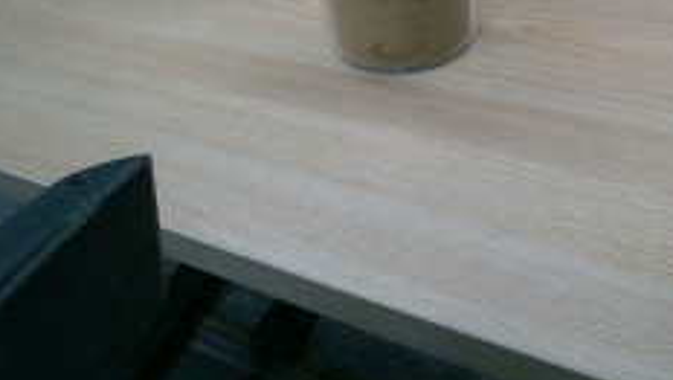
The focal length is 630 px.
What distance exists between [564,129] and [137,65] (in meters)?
0.170

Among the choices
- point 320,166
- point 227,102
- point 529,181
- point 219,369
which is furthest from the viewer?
point 219,369

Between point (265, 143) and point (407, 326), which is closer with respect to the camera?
point (407, 326)

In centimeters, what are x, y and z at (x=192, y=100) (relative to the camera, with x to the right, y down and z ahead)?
(-5.2, -3.4, 23.7)

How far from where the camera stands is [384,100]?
21.8 centimetres

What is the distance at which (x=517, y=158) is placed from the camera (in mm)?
187

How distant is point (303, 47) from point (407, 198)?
9.6cm

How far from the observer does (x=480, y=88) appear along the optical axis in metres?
0.213

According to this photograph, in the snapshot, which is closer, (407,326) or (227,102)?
(407,326)

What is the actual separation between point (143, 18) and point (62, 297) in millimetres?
244

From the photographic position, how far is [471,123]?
20.2 centimetres

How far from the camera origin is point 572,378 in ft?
0.456

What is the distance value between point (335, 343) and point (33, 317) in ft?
2.612

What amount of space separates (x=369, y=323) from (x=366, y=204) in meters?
0.035

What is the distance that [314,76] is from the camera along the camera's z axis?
234mm

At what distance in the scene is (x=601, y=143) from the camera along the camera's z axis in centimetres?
18.4

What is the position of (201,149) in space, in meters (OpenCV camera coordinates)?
(-0.045, -0.014, 0.216)

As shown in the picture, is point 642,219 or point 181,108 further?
point 181,108

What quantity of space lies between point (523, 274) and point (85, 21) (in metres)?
0.237

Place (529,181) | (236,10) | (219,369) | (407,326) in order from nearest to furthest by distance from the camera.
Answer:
(407,326) < (529,181) < (236,10) < (219,369)

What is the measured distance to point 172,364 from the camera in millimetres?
876

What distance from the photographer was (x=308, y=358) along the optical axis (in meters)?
0.832

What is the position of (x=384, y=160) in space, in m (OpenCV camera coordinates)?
(0.015, -0.009, 0.197)
